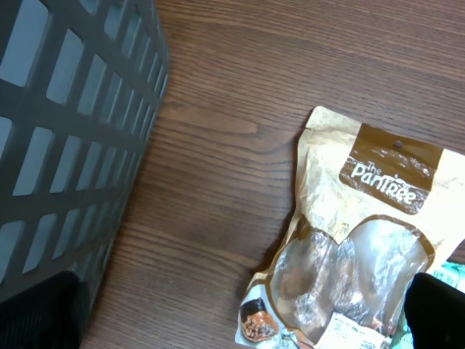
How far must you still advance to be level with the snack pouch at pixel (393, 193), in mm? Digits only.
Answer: 157
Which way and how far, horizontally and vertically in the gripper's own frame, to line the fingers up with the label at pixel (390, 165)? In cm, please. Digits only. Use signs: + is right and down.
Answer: [12.8, 3.4]
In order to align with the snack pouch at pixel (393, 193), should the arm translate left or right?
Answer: right
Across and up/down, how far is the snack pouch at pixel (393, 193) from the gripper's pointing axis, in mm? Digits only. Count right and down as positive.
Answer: [129, 53]
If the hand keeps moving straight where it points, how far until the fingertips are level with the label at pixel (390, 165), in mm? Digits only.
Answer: 169
